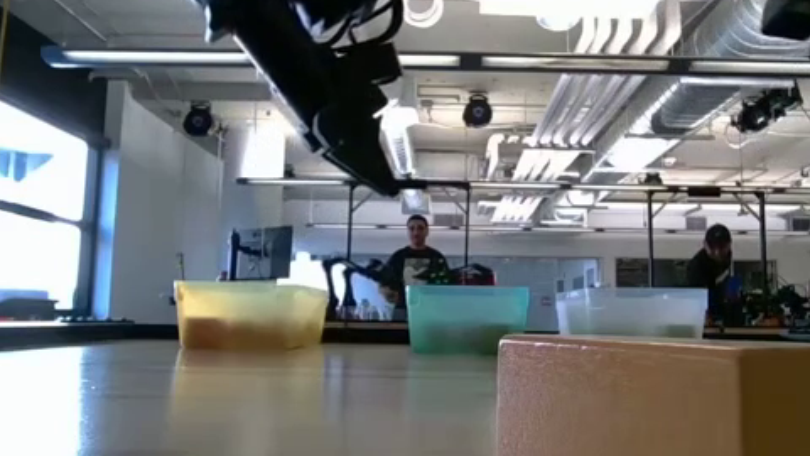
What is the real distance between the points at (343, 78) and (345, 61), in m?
0.017
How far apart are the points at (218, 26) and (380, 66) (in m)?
0.139
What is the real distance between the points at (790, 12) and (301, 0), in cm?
38.9
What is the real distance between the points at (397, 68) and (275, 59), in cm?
10.9
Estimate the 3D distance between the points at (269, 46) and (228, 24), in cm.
3.7
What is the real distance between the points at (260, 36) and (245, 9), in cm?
2.3
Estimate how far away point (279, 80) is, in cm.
48.4
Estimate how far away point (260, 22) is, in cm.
46.9
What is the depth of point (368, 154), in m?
0.513
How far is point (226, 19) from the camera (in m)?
0.464
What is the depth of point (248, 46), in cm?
48.3
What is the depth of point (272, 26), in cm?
47.1
